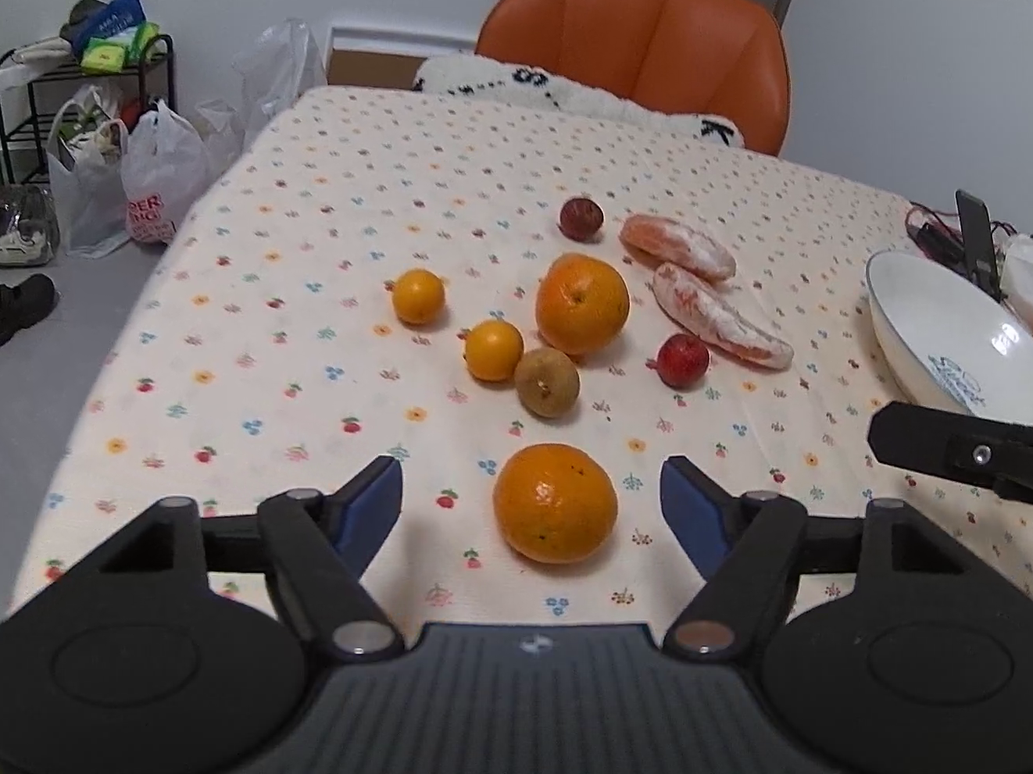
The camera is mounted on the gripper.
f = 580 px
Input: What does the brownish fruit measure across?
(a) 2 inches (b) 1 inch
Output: (b) 1 inch
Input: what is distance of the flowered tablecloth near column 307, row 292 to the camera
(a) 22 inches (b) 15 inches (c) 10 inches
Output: (c) 10 inches
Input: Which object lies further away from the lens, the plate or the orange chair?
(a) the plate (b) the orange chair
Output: (b) the orange chair
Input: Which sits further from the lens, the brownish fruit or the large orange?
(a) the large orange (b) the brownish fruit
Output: (b) the brownish fruit
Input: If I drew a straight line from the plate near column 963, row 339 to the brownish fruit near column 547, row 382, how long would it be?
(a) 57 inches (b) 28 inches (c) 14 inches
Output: (c) 14 inches
